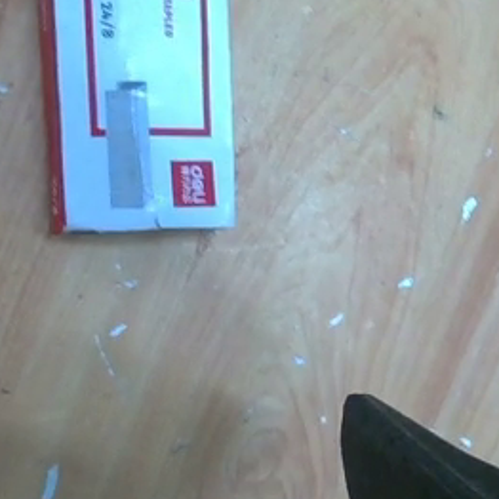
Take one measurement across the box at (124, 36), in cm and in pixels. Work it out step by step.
Real size ≈ 3.9 cm
Opposite edges: (42, 40), (227, 33)
Size in the image = √((227 − 42)² + (40 − 33)²) = 185 px
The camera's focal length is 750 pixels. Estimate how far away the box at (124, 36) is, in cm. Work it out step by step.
Depth = focal length × real size ÷ size in the image = 750 × 3.9 ÷ 185 = 15.8 cm
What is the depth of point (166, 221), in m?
0.159
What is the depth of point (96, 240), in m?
0.169
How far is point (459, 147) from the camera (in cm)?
19.0
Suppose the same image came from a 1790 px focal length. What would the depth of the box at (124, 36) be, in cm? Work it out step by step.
Depth = focal length × real size ÷ size in the image = 1790 × 3.9 ÷ 185 = 37.7 cm
